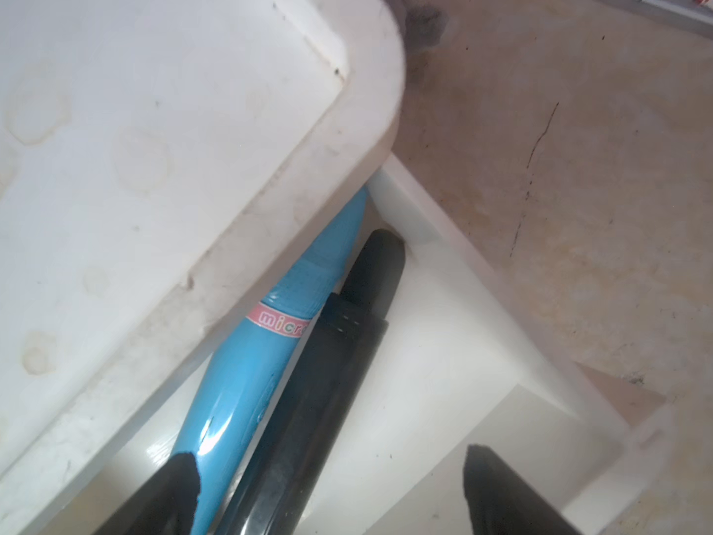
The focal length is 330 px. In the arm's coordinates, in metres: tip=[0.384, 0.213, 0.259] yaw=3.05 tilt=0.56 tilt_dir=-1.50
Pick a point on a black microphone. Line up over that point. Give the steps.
Black microphone: pixel (313, 410)
Going straight down, the gripper lands at: (341, 421)
Offset right in the image ≈ -0.013 m
Offset up in the image ≈ 0.005 m
Image right, in the arm's axes = (cos(yaw), sin(yaw)) = (cos(3.05), sin(3.05)) = (-0.996, 0.091)
Image up, in the arm's axes = (-sin(yaw), cos(yaw)) = (-0.091, -0.996)
Move = offset right × image right + offset up × image up = -0.013 × (-0.996, 0.091) + 0.005 × (-0.091, -0.996) = (0.012, -0.006) m
Target = tip + move = (0.384, 0.213) + (0.012, -0.006) = (0.396, 0.207) m
Length of the move = √(0.012² + (-0.006)²) = 0.013 m
Lined up to begin with (within 0.02 m)? 0.013 < 0.02, so yes
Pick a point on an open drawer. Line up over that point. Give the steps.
Open drawer: pixel (441, 358)
Going straight down, the gripper lands at: (341, 421)
Offset right in the image ≈ 0.050 m
Offset up in the image ≈ 0.025 m
Image right, in the arm's axes = (cos(yaw), sin(yaw)) = (cos(3.05), sin(3.05)) = (-0.996, 0.091)
Image up, in the arm's axes = (-sin(yaw), cos(yaw)) = (-0.091, -0.996)
Move = offset right × image right + offset up × image up = 0.050 × (-0.996, 0.091) + 0.025 × (-0.091, -0.996) = (-0.052, -0.020) m
Target = tip + move = (0.384, 0.213) + (-0.052, -0.020) = (0.332, 0.193) m
Length of the move = √((-0.052)² + (-0.020)²) = 0.056 m
Lined up to begin with (within 0.02 m)? 0.056 ≥ 0.02, so no
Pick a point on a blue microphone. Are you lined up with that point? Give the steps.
Blue microphone: pixel (251, 368)
Going straight down, the gripper lands at: (341, 421)
Offset right in the image ≈ -0.038 m
Offset up in the image ≈ 0.023 m
Image right, in the arm's axes = (cos(yaw), sin(yaw)) = (cos(3.05), sin(3.05)) = (-0.996, 0.091)
Image up, in the arm's axes = (-sin(yaw), cos(yaw)) = (-0.091, -0.996)
Move = offset right × image right + offset up × image up = -0.038 × (-0.996, 0.091) + 0.023 × (-0.091, -0.996) = (0.036, -0.026) m
Target = tip + move = (0.384, 0.213) + (0.036, -0.026) = (0.420, 0.187) m
Length of the move = √(0.036² + (-0.026)²) = 0.044 m
Lined up (within 0.02 m)? 0.044 ≥ 0.02, so no
